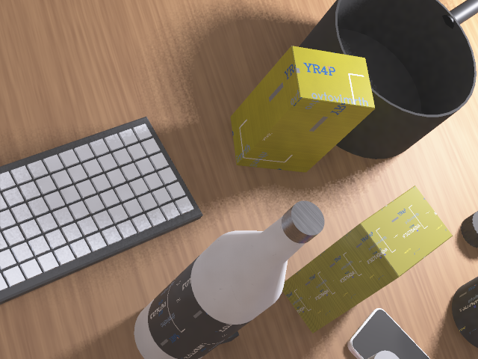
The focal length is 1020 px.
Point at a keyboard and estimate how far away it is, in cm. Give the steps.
Pixel: (87, 205)
Edges: (54, 148), (102, 260)
Apparent size = √((102 − 54)² + (260 − 148)²) = 122 px
Actual size ≈ 13.1 cm
Depth = focal length × actual size / apparent size = 1020 × 13.1 / 122 = 109.5 cm
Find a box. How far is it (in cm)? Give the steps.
Pixel: (301, 110)
Edges: (238, 165), (355, 56)
Apparent size = √((355 − 238)² + (165 − 56)²) = 160 px
Actual size ≈ 18.5 cm
Depth = focal length × actual size / apparent size = 1020 × 18.5 / 160 = 117.9 cm
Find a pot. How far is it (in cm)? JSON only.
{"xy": [402, 66], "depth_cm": 136.4}
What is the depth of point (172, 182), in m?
1.114
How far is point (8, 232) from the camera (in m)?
1.002
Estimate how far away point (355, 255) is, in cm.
101.6
